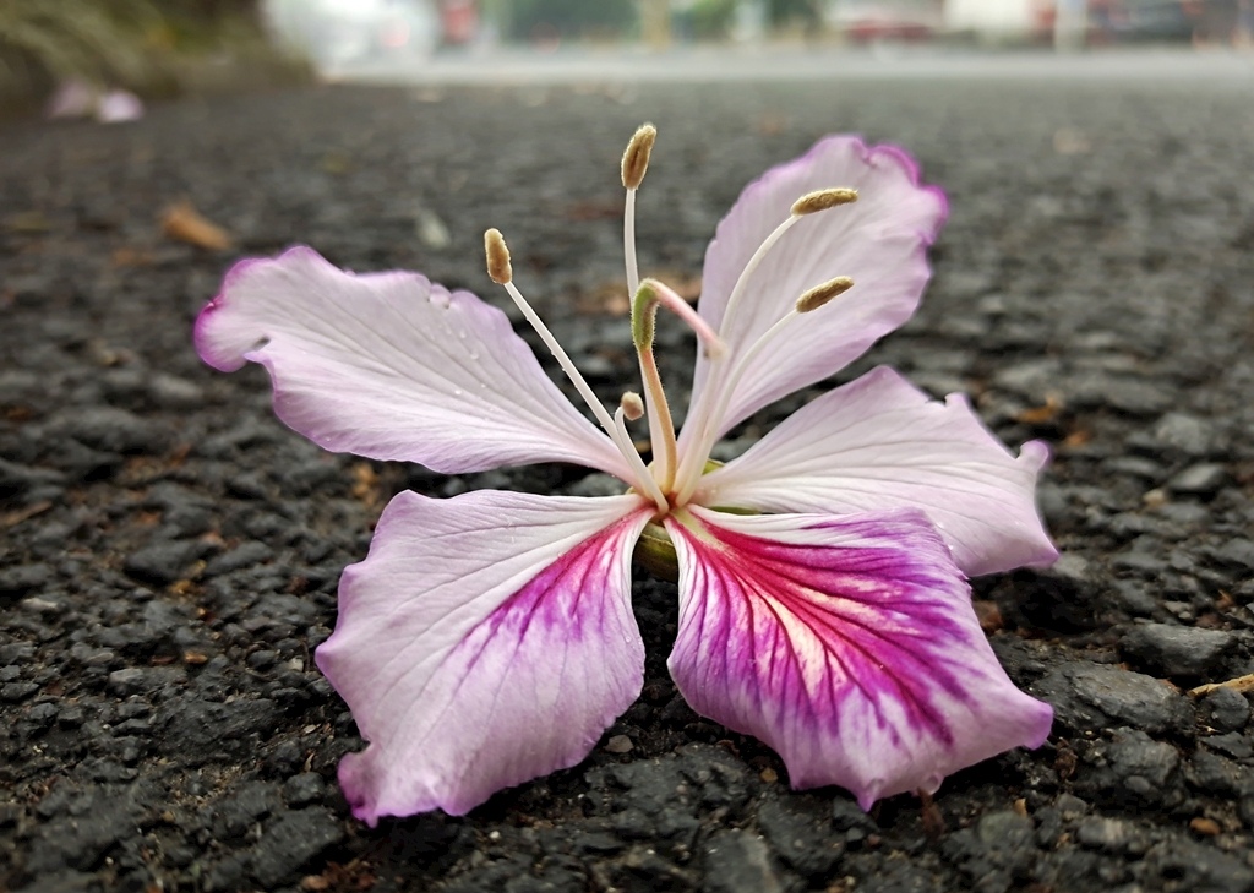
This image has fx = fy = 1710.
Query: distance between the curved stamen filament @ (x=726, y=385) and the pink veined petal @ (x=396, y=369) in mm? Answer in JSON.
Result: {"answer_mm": 35}
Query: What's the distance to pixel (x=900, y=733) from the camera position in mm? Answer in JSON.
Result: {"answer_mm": 150}
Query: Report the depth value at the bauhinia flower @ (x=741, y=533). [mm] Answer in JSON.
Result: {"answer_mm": 170}
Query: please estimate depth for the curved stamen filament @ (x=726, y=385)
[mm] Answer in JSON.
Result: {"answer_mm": 179}
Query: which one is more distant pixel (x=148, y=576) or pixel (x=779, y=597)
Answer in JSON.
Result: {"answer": "pixel (x=148, y=576)"}
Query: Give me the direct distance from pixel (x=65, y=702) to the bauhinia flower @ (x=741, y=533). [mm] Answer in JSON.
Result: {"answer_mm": 70}
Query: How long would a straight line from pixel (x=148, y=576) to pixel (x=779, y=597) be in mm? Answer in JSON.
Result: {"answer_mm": 78}
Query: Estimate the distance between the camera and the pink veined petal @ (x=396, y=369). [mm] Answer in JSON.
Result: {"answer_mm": 180}
